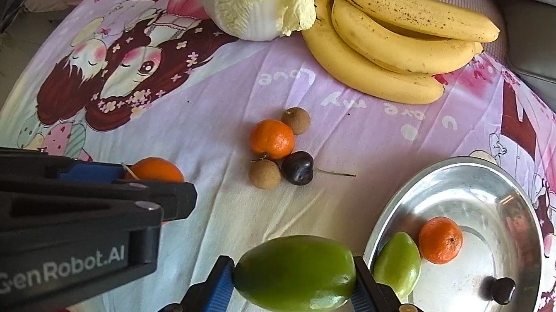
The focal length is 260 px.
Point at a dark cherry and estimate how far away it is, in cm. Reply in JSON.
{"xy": [297, 165], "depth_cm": 20.1}
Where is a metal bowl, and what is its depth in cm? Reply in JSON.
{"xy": [470, 191], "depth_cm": 20.8}
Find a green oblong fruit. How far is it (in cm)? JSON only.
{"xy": [299, 273], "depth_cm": 9.6}
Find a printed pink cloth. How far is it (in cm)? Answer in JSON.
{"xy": [136, 77], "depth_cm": 23.9}
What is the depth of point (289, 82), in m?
0.233
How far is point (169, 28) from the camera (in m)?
0.252
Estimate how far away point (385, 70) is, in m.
0.213
